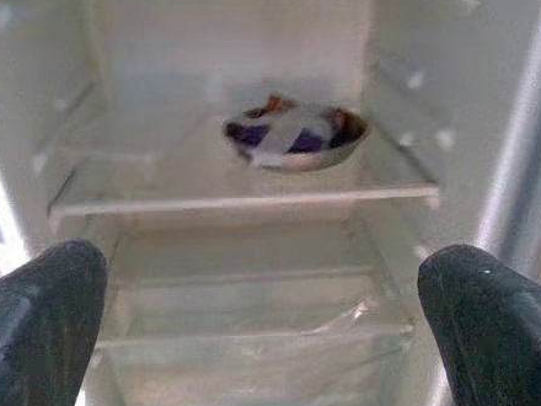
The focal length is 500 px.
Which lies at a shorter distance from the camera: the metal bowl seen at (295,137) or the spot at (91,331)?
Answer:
The spot at (91,331).
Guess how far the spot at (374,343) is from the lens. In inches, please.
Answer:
23.5 in.
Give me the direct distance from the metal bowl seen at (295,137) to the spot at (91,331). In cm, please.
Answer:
43.3 cm.
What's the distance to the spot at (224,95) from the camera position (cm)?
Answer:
66.5 cm.
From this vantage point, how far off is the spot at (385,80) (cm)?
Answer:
61.2 cm.
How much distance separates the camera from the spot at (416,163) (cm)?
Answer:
51.9 cm.
